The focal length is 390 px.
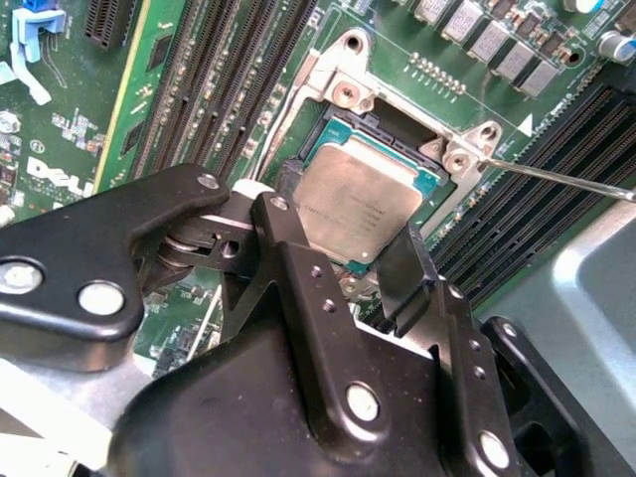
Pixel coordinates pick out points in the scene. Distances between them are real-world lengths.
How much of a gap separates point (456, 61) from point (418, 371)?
9.5 cm

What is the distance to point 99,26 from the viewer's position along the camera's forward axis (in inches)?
4.41

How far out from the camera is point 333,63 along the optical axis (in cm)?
12.3

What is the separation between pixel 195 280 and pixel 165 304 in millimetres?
24

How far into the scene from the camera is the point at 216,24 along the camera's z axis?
0.382 ft

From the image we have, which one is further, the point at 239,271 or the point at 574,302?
the point at 574,302

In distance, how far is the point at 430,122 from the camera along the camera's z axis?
12.9cm

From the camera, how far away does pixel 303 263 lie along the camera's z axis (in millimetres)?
85

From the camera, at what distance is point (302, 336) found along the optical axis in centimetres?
7.0

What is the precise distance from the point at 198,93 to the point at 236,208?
1.76 inches

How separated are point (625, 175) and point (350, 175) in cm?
10.2

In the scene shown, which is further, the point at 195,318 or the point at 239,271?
the point at 195,318

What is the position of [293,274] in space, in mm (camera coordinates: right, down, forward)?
(-5, 8, 81)

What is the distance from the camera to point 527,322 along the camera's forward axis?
0.550 ft

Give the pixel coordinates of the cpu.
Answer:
(363, 194)

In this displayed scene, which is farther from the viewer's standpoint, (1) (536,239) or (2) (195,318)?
(2) (195,318)

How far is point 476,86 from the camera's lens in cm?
12.8

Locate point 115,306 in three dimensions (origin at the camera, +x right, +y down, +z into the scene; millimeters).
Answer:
(-31, 11, 61)
